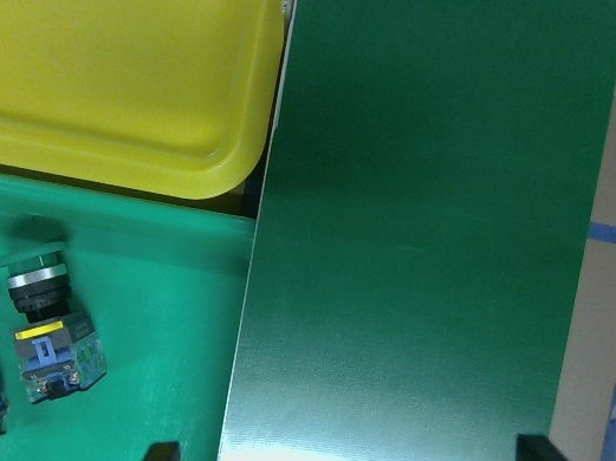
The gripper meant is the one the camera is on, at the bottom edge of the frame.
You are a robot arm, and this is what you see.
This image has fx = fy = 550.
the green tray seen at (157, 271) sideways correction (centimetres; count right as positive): -9.4
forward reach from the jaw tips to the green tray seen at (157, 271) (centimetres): 15.3
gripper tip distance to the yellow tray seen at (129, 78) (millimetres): 237
